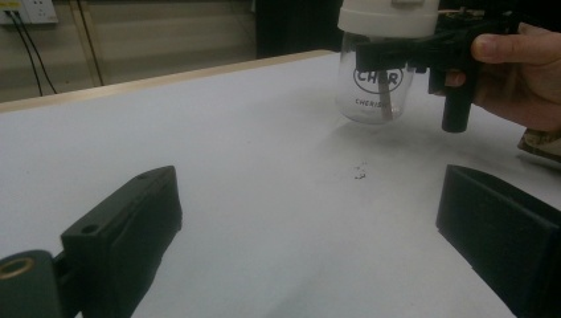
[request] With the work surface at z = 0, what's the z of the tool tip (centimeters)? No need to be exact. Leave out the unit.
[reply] 8
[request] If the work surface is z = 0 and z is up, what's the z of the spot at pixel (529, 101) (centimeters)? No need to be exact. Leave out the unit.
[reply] 7
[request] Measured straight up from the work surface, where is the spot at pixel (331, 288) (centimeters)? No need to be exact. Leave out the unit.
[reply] 0
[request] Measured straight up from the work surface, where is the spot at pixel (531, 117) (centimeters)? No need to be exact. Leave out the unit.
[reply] 6
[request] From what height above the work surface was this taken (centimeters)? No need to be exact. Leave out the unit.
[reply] 15
